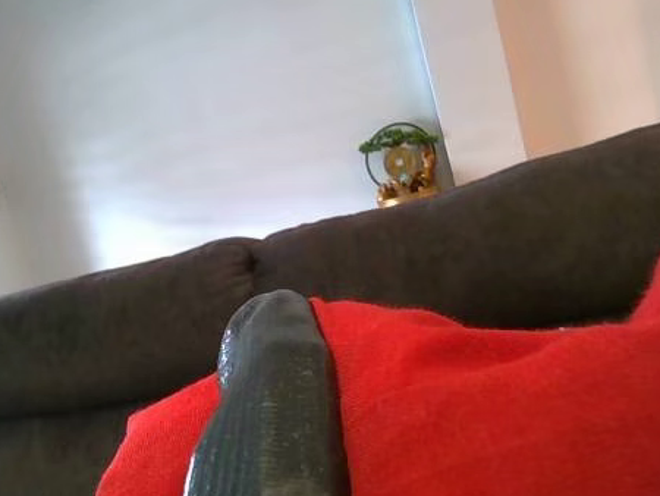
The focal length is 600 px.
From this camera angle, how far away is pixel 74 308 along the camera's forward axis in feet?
3.017

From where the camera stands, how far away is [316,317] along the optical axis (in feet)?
0.257

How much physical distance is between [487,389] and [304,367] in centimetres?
1.9

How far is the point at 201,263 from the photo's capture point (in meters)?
0.914

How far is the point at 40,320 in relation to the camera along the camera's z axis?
92.7 cm

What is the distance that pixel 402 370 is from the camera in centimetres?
6.7

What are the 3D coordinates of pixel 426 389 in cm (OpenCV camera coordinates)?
(1.0, 1.5, 6.3)

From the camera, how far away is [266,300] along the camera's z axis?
0.266 ft

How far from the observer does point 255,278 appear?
89.5cm

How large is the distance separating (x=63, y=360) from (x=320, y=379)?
960 millimetres

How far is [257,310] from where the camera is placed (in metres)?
0.079

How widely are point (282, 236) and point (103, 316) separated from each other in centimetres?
30.7

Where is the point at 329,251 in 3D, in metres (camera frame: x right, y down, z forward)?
(-0.003, 0.006, 0.853)

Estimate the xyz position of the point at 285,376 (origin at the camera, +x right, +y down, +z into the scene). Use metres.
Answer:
(-0.005, 0.014, 0.064)

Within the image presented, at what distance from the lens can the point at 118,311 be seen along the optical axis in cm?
90.1
